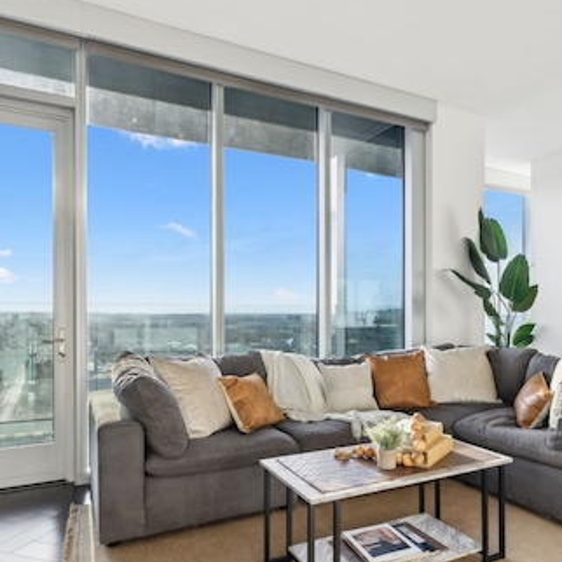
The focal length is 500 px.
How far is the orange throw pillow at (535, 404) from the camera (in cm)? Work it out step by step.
Opposite edges: (538, 372), (527, 429)
Physical size ≈ 34.0 cm
Apparent size = √((538 − 527)² + (429 − 372)²) = 58 px
Distance = focal length × physical size ÷ apparent size = 500 × 34.0 ÷ 58 = 293.1 cm
